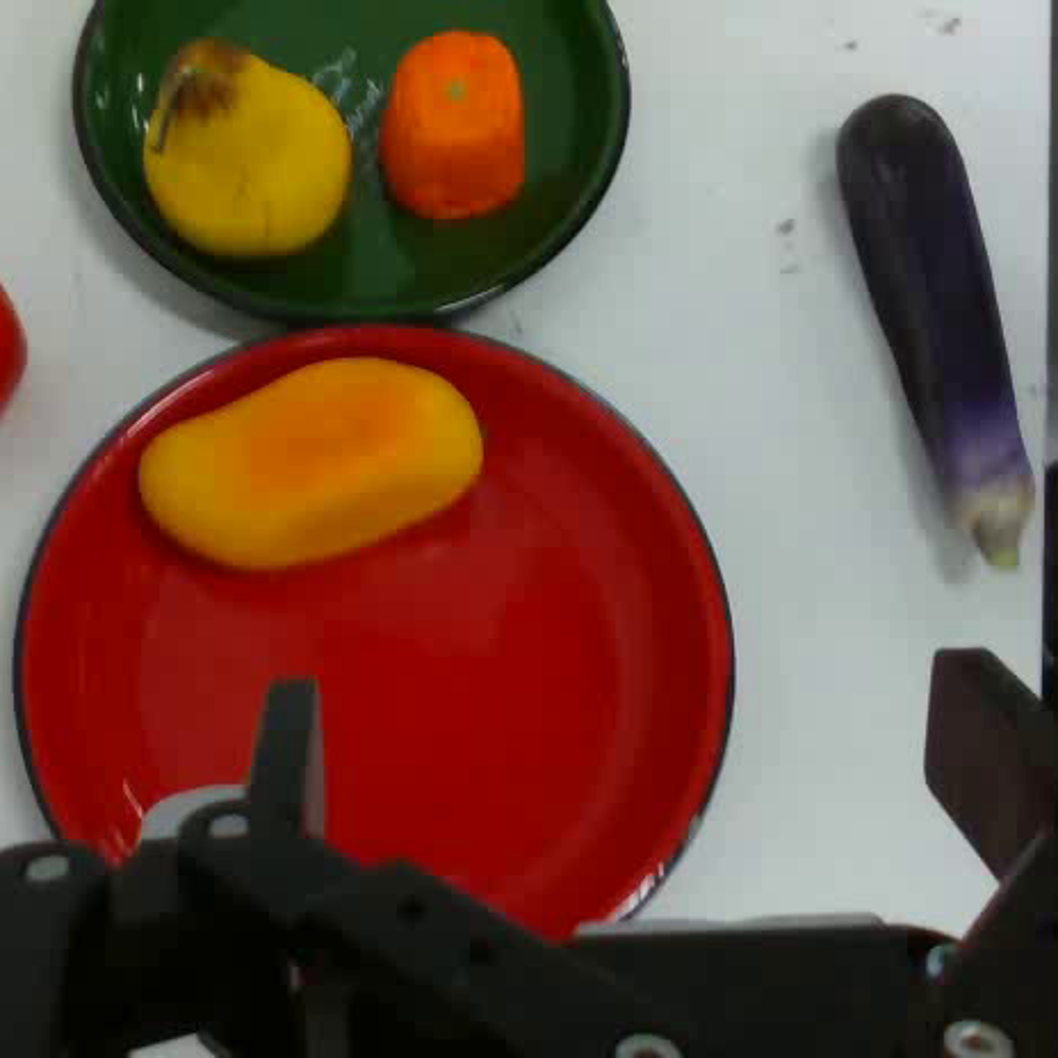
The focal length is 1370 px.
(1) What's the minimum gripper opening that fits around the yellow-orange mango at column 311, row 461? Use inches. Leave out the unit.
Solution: 3
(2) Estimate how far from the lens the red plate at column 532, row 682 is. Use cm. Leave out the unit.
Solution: 50
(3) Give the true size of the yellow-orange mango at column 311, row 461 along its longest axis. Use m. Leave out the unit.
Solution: 0.12
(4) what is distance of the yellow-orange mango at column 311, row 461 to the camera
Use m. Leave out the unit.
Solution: 0.47
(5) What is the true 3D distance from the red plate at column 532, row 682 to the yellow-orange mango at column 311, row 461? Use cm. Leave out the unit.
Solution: 12
